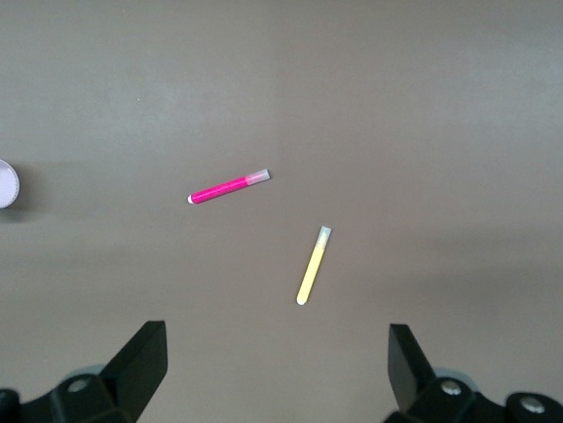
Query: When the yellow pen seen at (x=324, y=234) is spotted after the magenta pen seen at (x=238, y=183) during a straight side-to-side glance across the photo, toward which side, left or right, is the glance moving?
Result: right
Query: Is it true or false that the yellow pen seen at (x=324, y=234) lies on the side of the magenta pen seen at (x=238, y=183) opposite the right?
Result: false
